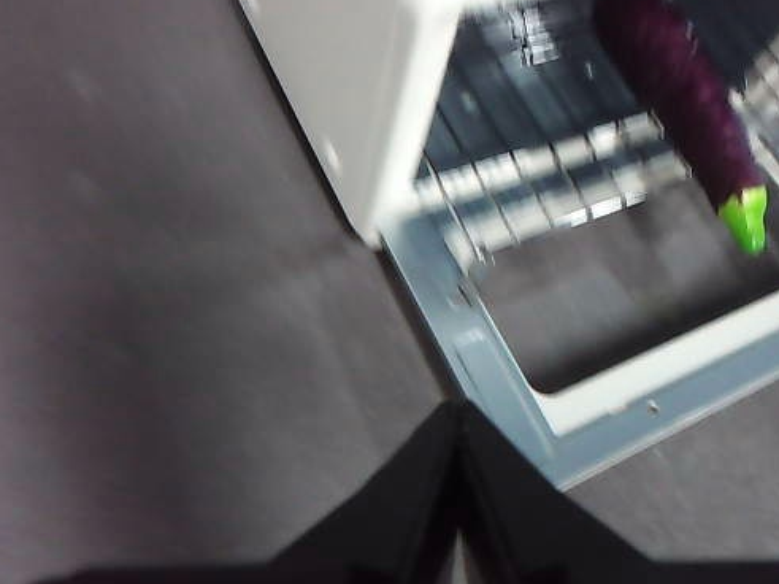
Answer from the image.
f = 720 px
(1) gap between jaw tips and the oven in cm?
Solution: 24.0 cm
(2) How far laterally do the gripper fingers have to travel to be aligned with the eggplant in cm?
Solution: Right 11.6 cm
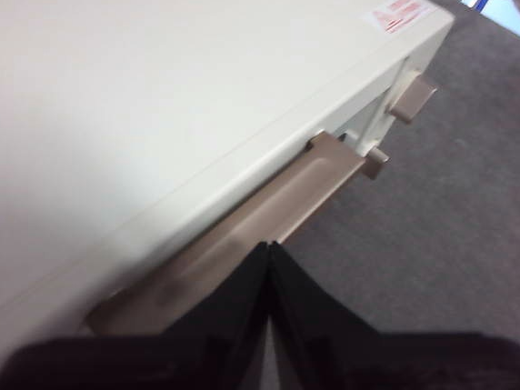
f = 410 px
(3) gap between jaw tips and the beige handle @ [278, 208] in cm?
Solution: 5.3 cm
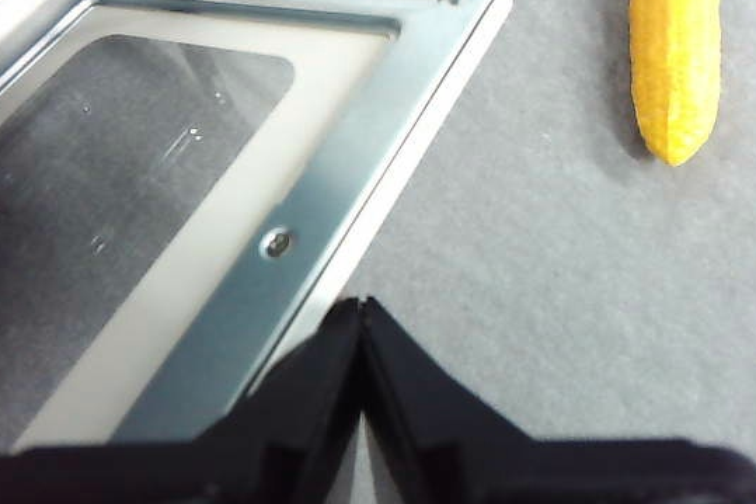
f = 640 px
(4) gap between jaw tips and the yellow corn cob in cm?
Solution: 27.8 cm
